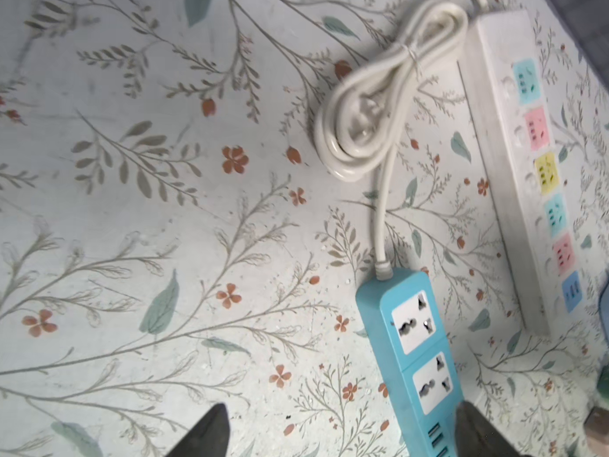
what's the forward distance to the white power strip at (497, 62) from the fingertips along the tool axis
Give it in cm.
The fingertips would draw even with the white power strip at (497, 62) after a forward move of 23.8 cm.

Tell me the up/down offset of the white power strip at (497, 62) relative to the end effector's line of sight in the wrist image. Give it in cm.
Relative to where the jaws point in the wrist view, the white power strip at (497, 62) is 10.9 cm up.

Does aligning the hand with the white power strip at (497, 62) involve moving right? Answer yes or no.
yes

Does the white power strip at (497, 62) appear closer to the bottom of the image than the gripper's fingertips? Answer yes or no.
No.

